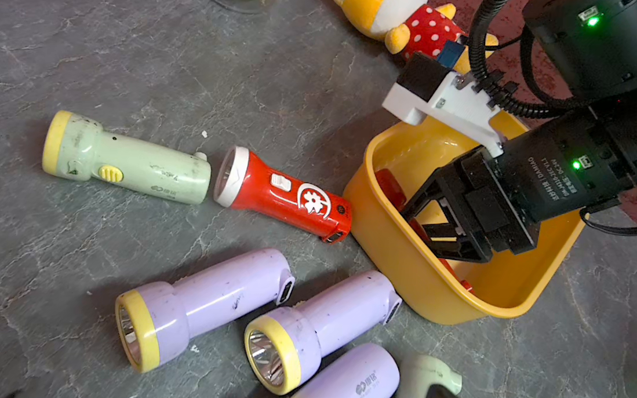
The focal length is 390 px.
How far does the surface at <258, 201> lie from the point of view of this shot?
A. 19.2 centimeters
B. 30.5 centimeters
B. 30.5 centimeters
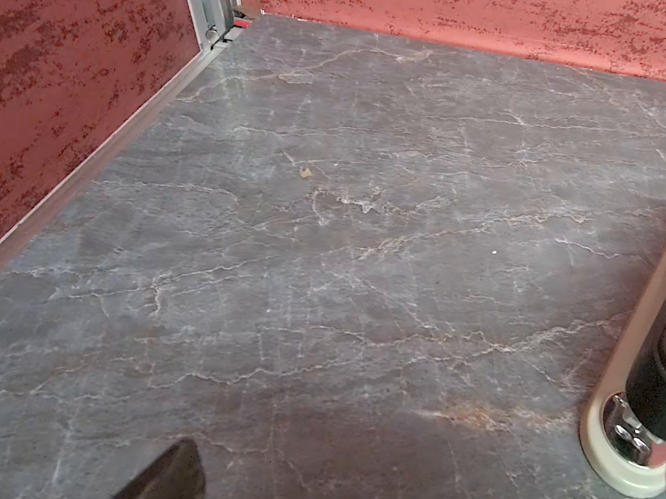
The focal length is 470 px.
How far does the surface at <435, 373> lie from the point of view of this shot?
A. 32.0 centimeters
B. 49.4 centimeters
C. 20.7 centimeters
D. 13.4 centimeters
C. 20.7 centimeters
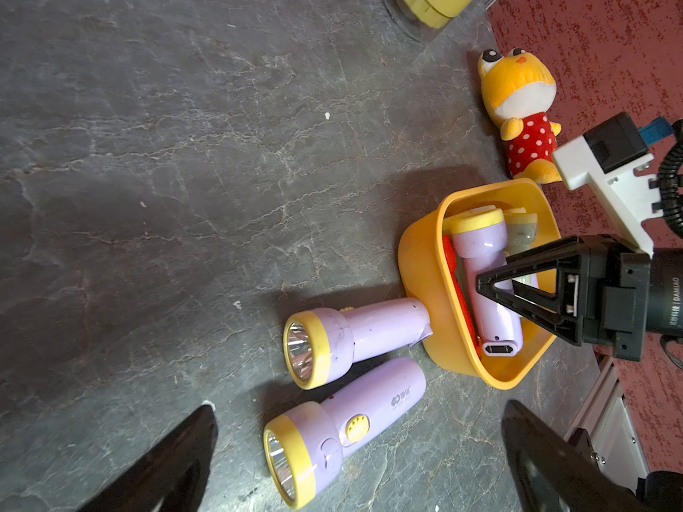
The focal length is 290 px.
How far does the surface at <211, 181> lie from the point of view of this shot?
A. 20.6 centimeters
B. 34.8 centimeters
A. 20.6 centimeters
